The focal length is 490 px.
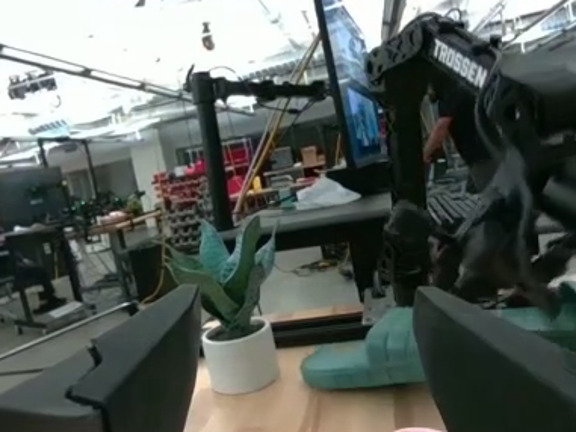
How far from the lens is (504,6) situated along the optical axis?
473.9 centimetres

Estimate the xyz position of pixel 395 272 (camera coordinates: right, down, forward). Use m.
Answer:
(0.158, 0.084, 0.734)

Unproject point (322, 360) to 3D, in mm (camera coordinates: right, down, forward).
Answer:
(43, 184, 624)

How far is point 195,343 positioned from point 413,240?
60.7 centimetres

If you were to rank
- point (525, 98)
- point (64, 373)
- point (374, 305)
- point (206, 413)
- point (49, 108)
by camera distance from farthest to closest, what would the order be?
1. point (49, 108)
2. point (374, 305)
3. point (206, 413)
4. point (525, 98)
5. point (64, 373)

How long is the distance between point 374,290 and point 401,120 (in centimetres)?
36.0

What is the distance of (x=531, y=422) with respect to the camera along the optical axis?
0.224 feet

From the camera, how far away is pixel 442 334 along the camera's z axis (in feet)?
0.304

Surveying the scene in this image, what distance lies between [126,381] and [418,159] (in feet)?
2.136

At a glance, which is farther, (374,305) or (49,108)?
(49,108)

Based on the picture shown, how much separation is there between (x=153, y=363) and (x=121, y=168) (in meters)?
5.443

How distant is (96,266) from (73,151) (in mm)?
1398

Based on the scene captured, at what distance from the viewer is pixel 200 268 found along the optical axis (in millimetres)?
669

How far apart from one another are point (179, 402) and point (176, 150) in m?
5.368

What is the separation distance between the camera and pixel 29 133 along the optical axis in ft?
16.634

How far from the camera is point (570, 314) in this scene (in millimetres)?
613

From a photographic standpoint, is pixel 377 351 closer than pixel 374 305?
Yes

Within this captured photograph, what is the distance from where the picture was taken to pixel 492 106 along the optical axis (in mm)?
467

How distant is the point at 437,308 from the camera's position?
0.309 feet

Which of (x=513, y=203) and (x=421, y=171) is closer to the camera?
(x=513, y=203)

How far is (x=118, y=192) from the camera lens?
516.3 cm

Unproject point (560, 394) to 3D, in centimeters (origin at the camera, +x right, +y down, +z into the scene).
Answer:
(3.4, 2.3, 6.3)

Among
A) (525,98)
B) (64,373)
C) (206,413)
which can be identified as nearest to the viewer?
(64,373)
